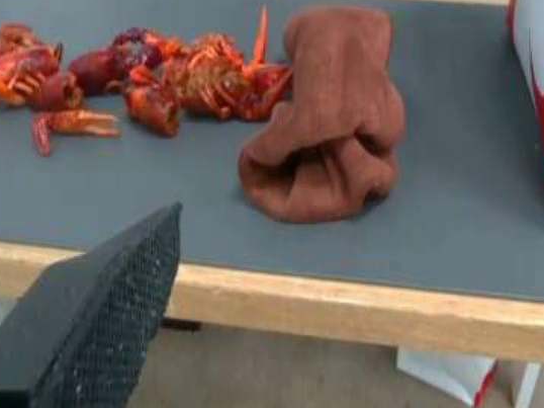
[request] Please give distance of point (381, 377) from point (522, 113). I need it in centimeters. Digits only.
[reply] 79.3
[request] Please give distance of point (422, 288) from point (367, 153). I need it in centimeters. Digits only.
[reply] 6.8
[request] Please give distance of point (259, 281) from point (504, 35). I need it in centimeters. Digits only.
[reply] 36.6
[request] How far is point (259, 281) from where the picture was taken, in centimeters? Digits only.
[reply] 26.1
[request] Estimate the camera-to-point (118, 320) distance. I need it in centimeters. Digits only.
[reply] 9.7
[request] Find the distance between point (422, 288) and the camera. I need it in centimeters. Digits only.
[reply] 24.7
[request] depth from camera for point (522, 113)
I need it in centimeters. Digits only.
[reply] 36.6
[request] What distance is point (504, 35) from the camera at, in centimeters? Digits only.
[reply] 48.0
